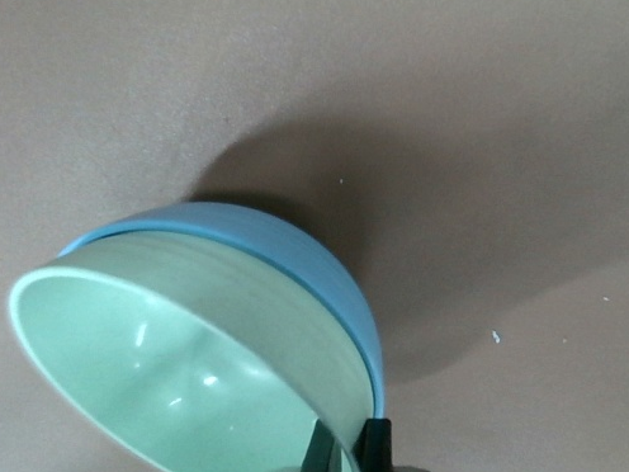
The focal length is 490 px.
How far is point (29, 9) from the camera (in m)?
0.176
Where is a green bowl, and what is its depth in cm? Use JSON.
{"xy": [185, 344], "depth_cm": 20.4}
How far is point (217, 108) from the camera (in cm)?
18.4
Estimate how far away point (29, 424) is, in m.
0.308
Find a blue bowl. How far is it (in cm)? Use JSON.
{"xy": [242, 227], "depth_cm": 15.1}
